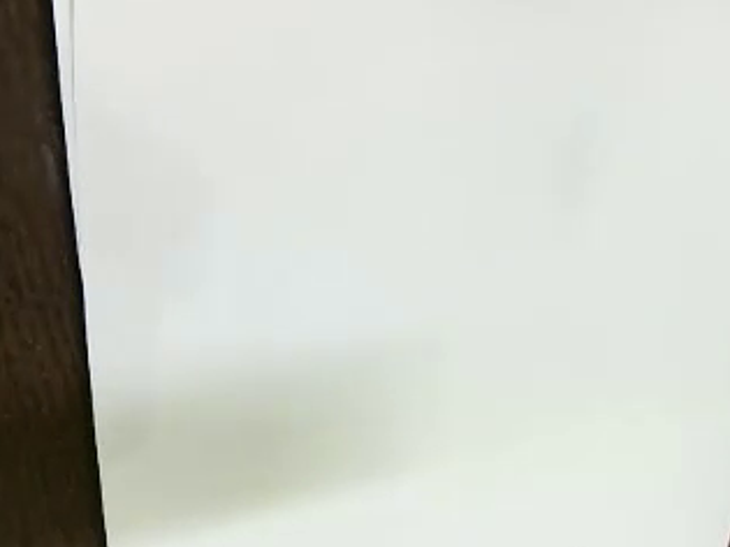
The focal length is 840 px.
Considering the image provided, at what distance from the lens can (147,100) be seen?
15.1 cm

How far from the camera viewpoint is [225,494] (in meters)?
0.181

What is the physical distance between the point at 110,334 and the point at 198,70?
0.178 ft

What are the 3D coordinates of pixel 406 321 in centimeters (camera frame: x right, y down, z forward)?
(1.0, 1.1, 19.0)

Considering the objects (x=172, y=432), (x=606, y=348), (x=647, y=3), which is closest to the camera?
(x=172, y=432)

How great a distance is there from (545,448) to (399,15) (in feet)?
0.399

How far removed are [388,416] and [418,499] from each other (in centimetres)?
2.7

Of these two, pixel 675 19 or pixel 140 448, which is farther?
pixel 675 19

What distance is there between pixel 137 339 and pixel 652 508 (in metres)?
0.178

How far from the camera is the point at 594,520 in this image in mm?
242

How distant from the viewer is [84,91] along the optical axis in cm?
14.5

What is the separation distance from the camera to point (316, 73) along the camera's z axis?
0.164 m

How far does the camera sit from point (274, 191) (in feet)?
0.550

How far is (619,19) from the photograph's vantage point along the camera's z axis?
0.195 metres

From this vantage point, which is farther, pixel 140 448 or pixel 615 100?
pixel 615 100

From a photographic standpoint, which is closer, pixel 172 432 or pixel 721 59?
pixel 172 432

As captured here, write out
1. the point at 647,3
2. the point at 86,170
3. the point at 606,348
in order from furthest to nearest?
1. the point at 606,348
2. the point at 647,3
3. the point at 86,170

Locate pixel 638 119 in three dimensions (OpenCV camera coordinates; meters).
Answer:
(0.070, -0.040, 0.206)

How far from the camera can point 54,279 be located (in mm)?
153

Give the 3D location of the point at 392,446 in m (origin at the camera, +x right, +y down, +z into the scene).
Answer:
(0.007, 0.041, 0.198)

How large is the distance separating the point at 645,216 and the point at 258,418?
115 millimetres

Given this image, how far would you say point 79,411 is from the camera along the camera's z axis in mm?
162

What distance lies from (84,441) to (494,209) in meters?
0.105
